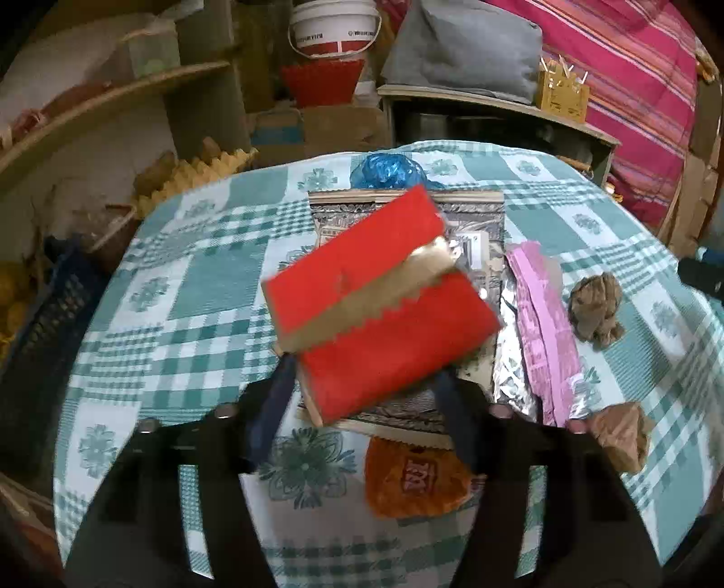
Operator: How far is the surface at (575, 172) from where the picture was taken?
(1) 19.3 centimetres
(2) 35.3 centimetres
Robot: 2
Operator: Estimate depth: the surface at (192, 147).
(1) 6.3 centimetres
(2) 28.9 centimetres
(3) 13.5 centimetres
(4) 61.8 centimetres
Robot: 4
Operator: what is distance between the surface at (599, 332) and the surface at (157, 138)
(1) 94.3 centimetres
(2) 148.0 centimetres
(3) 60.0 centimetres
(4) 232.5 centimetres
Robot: 1
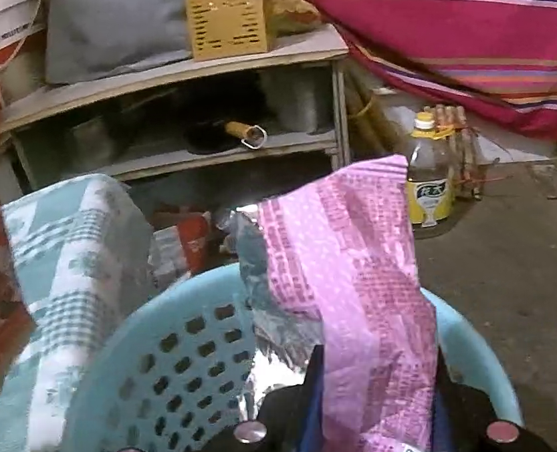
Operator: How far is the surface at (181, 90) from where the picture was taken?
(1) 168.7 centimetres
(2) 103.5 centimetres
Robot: 2
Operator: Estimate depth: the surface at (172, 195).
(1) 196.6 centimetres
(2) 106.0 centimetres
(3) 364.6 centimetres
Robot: 2
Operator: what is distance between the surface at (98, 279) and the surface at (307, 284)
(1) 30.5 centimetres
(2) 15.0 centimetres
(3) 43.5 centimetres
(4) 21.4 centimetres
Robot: 1
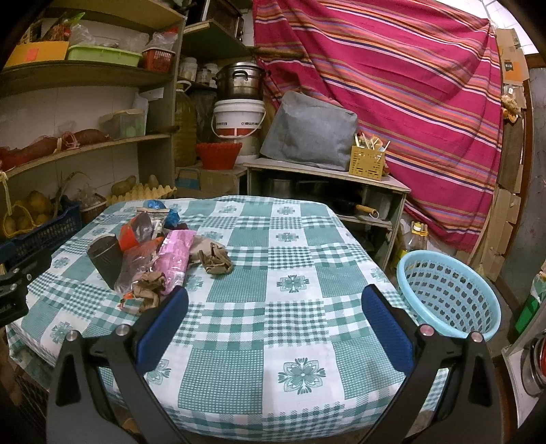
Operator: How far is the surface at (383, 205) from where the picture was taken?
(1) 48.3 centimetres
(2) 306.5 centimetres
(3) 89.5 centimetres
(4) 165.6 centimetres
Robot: 3
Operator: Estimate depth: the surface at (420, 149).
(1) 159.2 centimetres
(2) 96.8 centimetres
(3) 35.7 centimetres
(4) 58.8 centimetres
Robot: 2
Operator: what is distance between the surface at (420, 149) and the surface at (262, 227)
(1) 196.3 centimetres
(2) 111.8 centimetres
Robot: 2
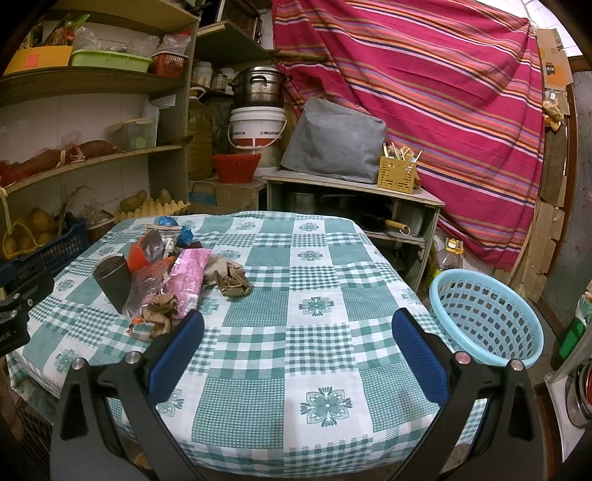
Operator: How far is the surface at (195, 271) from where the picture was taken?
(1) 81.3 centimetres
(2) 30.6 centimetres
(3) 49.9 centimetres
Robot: 2
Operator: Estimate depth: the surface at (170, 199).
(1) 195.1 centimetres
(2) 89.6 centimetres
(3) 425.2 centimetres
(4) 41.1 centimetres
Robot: 2
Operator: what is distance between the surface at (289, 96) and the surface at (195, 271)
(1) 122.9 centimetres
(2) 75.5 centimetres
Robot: 1
